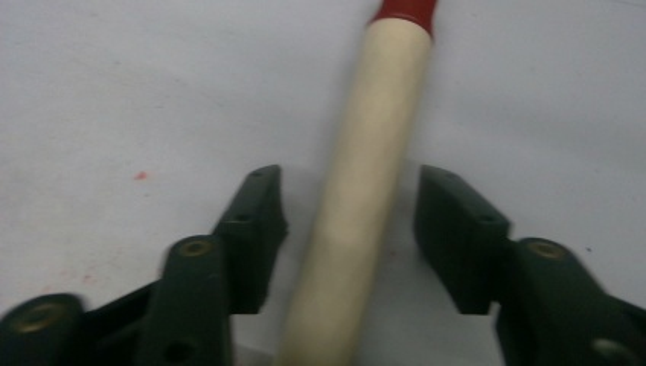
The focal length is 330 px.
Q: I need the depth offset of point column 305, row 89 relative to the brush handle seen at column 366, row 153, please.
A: 2.4 centimeters
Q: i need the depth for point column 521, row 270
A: 6.1 centimeters
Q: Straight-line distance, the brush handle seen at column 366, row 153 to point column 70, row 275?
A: 10.1 centimeters
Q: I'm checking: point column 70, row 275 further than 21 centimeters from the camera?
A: No
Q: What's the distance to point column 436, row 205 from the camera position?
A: 8.3 centimeters
